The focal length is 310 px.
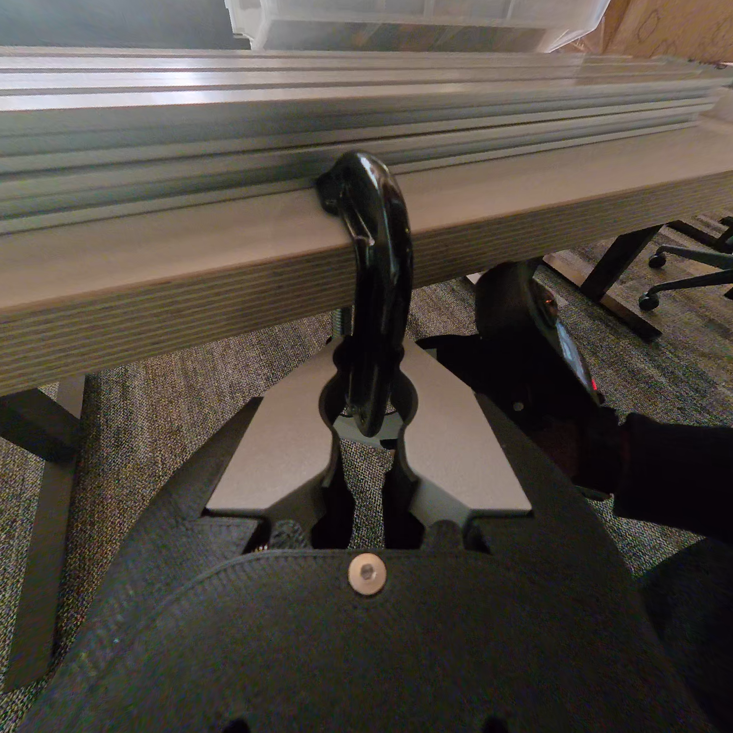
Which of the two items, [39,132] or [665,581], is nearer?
[39,132]

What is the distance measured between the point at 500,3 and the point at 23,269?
1.470ft

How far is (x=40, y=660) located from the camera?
0.512m

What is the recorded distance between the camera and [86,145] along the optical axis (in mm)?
98

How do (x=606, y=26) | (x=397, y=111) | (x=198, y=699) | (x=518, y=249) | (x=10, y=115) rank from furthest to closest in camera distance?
(x=606, y=26), (x=518, y=249), (x=397, y=111), (x=10, y=115), (x=198, y=699)

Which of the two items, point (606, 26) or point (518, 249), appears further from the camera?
point (606, 26)

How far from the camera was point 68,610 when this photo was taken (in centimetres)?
57.1

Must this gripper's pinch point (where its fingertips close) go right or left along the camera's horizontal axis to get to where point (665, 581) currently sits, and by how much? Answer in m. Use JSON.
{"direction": "right", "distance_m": 0.248}

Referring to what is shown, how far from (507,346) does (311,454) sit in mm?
105

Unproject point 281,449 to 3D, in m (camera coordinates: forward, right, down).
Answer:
(0.077, -0.021, 0.021)

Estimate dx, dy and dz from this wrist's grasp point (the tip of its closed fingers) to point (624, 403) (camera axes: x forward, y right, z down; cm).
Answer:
(79.7, 79.4, 13.0)

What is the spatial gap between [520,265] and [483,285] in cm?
1.7

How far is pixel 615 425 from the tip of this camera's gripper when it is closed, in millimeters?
173

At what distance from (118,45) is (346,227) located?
0.686 ft

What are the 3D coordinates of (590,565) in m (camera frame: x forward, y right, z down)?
(0.055, 0.040, 0.035)

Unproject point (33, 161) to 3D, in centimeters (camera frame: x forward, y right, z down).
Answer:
(9.5, -10.3, -6.3)

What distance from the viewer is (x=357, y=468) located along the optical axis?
0.772 meters

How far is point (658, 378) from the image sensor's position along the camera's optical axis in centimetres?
102.1

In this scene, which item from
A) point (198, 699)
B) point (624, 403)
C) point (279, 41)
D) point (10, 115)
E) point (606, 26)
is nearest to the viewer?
point (198, 699)

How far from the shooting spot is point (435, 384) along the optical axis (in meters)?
0.099

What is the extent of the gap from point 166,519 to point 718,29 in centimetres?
84.5

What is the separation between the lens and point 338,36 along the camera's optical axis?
0.262 m

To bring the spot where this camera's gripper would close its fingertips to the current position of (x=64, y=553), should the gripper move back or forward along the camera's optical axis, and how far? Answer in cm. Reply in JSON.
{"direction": "forward", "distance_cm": 47.0}

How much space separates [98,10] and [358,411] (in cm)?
26.5

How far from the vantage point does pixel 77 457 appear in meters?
0.737

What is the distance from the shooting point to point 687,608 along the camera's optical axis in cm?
22.8

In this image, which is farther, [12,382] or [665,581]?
[665,581]
